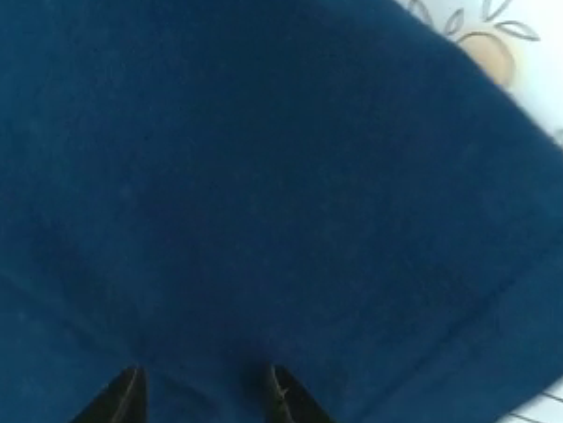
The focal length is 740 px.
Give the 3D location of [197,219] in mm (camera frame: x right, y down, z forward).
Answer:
(-16, 2, 139)

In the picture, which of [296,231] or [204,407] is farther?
[204,407]

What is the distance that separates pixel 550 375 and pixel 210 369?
70mm

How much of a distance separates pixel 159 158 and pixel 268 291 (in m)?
0.034

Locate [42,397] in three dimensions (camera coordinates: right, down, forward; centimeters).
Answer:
(-5.4, 4.2, 15.9)

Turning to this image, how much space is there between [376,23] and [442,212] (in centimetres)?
3.7

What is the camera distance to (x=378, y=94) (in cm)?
13.0

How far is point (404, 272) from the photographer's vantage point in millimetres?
145

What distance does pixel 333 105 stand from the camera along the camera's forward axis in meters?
0.131

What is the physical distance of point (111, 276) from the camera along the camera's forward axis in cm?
14.1

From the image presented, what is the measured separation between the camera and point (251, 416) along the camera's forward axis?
15.9cm

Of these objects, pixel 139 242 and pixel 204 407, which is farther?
pixel 204 407

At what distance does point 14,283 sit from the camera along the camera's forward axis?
0.483 feet

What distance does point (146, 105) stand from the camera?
0.130 m

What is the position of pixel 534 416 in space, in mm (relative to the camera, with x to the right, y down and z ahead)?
(59, 48, 173)

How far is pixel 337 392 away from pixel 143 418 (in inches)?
1.70

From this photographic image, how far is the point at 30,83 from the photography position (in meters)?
0.125

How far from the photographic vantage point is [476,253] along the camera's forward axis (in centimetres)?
14.3

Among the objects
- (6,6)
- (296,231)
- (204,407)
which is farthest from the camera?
(204,407)

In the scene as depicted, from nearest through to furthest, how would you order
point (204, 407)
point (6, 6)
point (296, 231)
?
point (6, 6) < point (296, 231) < point (204, 407)

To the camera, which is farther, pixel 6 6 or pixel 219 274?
pixel 219 274

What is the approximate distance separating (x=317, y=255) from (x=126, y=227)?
37 millimetres

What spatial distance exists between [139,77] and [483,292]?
7.7 centimetres
